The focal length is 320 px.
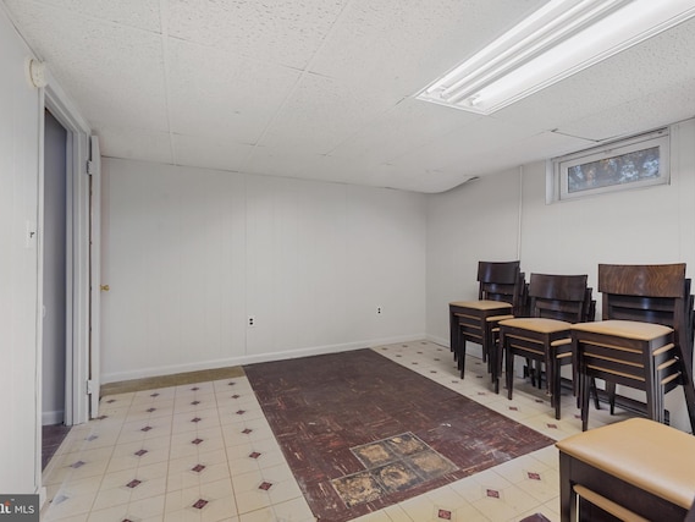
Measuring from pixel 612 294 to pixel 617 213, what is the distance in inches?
32.2

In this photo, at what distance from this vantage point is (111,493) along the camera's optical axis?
1859mm

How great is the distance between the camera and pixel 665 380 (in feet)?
7.43

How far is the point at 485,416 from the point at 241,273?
10.3 feet

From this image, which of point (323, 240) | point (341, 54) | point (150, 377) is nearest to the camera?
point (341, 54)

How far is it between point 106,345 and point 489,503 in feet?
12.6

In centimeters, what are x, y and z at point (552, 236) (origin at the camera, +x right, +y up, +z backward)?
(224, 26, -355)

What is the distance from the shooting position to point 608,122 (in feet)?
8.65

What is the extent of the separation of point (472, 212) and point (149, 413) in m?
4.40

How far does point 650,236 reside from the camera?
110 inches

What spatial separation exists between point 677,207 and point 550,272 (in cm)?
117

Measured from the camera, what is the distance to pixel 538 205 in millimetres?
3696

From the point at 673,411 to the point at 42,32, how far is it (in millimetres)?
4807

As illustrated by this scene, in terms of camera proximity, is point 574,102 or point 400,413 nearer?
point 574,102

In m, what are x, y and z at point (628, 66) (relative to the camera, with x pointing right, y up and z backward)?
(1.62, 1.12, -1.87)

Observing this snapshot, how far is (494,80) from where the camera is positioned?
208 cm

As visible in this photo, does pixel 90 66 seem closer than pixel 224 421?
Yes

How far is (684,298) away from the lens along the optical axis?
2.30m

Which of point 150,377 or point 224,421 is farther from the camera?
point 150,377

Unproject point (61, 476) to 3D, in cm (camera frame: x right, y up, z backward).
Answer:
(-177, -134, -200)

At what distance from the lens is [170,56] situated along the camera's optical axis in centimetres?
178

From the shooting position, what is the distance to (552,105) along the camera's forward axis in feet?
7.70

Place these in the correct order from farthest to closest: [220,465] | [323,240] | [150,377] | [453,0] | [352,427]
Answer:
1. [323,240]
2. [150,377]
3. [352,427]
4. [220,465]
5. [453,0]
